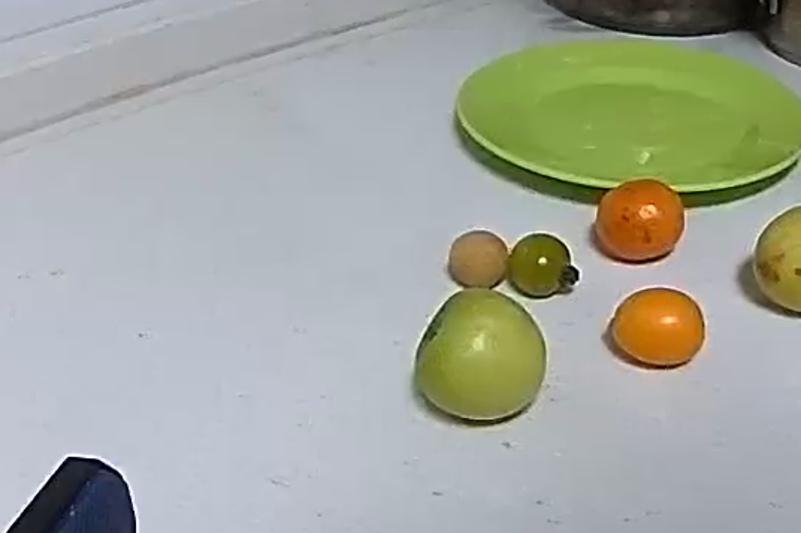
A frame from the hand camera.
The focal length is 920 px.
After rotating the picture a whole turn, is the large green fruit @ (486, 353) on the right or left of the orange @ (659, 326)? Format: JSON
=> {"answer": "left"}
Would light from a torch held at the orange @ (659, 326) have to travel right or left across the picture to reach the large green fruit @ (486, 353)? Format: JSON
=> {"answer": "left"}
